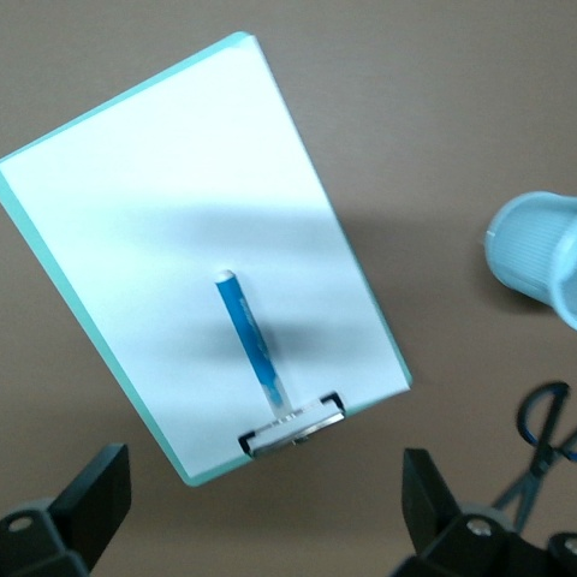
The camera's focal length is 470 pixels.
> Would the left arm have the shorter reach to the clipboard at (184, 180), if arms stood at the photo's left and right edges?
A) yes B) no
A
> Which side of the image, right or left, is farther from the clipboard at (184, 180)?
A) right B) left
A
